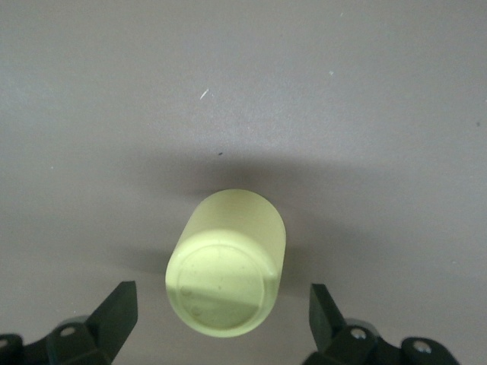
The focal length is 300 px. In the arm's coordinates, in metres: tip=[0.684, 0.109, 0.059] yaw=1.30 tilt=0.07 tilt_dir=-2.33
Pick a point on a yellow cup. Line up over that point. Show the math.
Yellow cup: at (224, 270)
Spot straight below the gripper: (226, 290)
Gap right in the picture ≈ 0.001 m
Gap up in the picture ≈ 0.021 m
Picture right, in the arm's axes = (cos(yaw), sin(yaw)) = (cos(1.30), sin(1.30)) = (0.267, 0.964)
Picture up, in the arm's axes = (-sin(yaw), cos(yaw)) = (-0.964, 0.267)
Move = gap right × picture right + gap up × picture up = 0.001 × (0.267, 0.964) + 0.021 × (-0.964, 0.267) = (-0.020, 0.007) m
New position = tip + move = (0.684, 0.109) + (-0.020, 0.007) = (0.664, 0.116) m
Distance to move = √((-0.020)² + 0.007²) = 0.021 m
Lined up before moving (within 0.02 m)? 0.021 ≥ 0.02, so no
